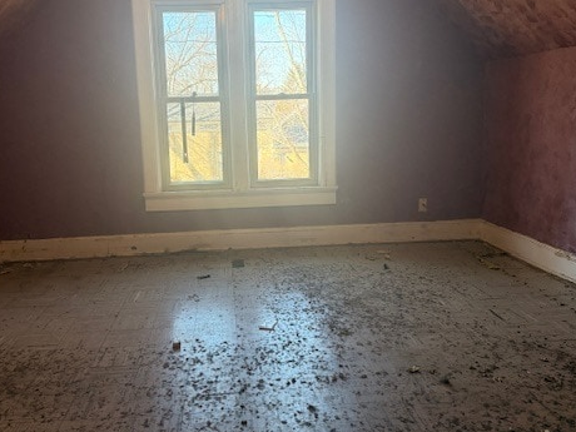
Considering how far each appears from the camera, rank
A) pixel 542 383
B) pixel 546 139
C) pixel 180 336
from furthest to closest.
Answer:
pixel 546 139 > pixel 180 336 > pixel 542 383

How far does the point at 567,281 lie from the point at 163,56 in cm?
343

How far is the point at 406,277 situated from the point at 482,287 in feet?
1.62

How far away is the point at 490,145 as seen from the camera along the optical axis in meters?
4.32

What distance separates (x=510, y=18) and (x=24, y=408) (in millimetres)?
3710

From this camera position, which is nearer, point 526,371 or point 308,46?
point 526,371

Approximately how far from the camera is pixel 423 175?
4378 millimetres

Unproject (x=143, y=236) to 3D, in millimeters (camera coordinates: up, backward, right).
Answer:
(-171, -4109, -1247)

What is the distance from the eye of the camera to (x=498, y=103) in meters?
4.14

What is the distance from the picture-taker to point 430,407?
6.62ft

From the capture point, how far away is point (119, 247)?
408 centimetres

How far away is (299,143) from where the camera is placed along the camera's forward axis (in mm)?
4282

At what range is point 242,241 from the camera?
14.0 ft

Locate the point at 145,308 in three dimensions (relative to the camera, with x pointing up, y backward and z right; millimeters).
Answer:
(-577, -3000, -891)

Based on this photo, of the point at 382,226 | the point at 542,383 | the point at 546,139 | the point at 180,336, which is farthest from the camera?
the point at 382,226

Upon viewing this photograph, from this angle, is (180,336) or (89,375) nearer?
(89,375)

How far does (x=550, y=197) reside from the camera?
362 centimetres

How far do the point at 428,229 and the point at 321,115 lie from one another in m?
1.41

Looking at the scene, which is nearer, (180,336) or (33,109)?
(180,336)

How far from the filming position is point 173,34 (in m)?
3.95

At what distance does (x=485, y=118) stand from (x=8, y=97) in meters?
4.01

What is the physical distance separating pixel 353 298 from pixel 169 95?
2273 mm

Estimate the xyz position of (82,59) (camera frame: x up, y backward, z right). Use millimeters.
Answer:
(1274, -3800, -1676)
